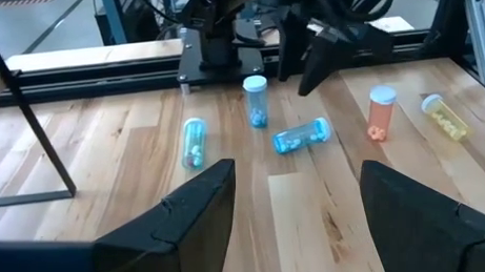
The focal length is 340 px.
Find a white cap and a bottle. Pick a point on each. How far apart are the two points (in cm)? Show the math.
White cap: at (382, 92), depth ≈ 36.0 cm
Bottle: at (433, 107), depth ≈ 41.2 cm
Gap in the image plane ≈ 8.1 cm
Depth gap = 41.2 - 36.0 = 5.2 cm
Distance = sqrt(gap in the image plane^2 + depth gap^2) = sqrt(8.1^2 + 5.2^2) = 9.6 cm
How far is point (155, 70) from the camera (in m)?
0.535
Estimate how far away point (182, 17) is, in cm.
45.8
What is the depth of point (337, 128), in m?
0.412
